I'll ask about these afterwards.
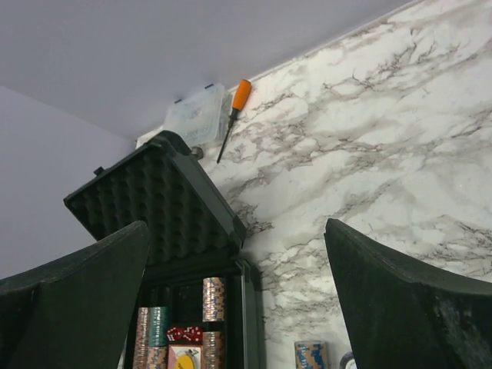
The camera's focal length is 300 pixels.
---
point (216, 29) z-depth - 553 mm
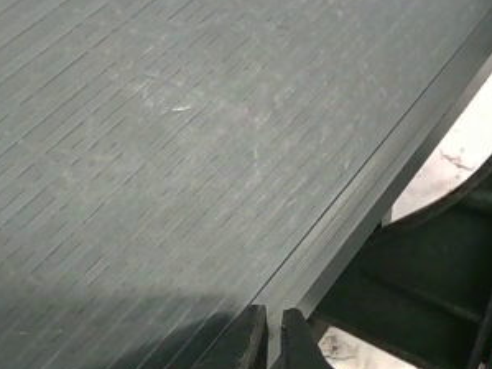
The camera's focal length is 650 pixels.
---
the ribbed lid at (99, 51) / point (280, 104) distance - 46 mm
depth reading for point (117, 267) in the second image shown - 135 mm
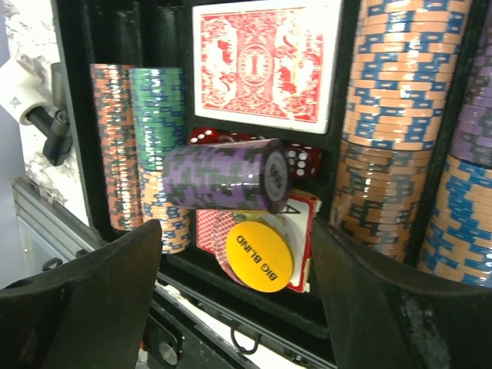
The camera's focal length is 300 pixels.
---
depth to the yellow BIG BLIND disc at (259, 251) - 185 mm
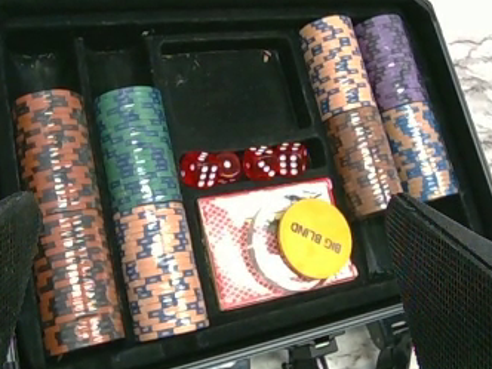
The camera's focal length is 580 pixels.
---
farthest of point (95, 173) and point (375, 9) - point (375, 9)
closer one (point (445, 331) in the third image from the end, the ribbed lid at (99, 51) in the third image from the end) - the ribbed lid at (99, 51) in the third image from the end
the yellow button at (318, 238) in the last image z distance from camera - 350 mm
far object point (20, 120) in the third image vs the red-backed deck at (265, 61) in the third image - point (20, 120) in the third image
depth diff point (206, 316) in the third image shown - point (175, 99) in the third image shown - 105 mm
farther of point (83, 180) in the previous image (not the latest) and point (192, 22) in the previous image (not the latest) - point (83, 180) in the previous image (not the latest)
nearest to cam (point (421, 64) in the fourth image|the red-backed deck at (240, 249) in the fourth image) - the red-backed deck at (240, 249) in the fourth image
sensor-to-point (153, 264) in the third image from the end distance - 139 mm
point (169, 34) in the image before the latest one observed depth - 205 mm
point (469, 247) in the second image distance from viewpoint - 210 mm
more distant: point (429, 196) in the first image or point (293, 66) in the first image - point (293, 66) in the first image
